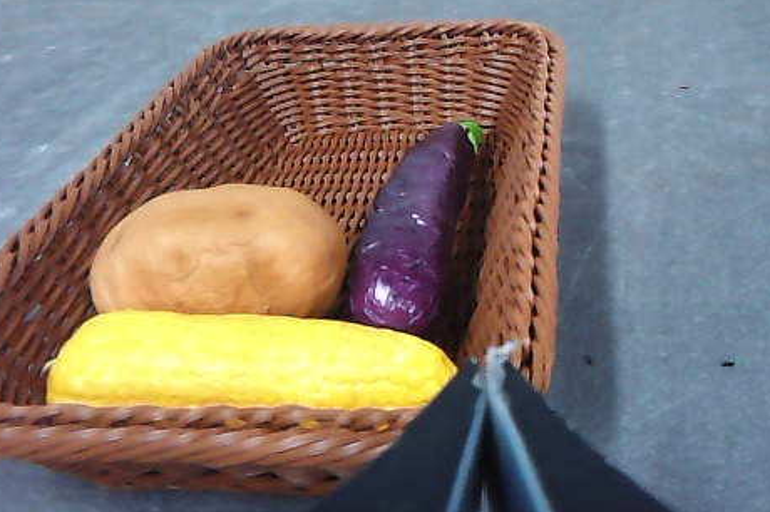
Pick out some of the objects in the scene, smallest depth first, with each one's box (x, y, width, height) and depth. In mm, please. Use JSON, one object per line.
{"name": "yellow corn cob", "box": [47, 311, 408, 97], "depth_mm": 232}
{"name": "purple eggplant", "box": [348, 120, 136, 215], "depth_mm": 263}

